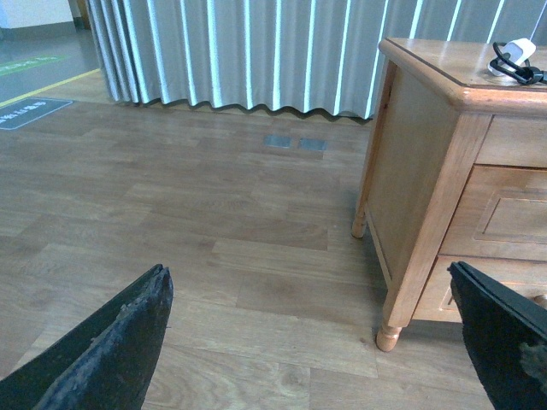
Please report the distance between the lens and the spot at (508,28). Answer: 1.47 metres.
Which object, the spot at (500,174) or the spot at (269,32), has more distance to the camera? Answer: The spot at (269,32).
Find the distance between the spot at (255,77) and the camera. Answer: 1.81 metres.
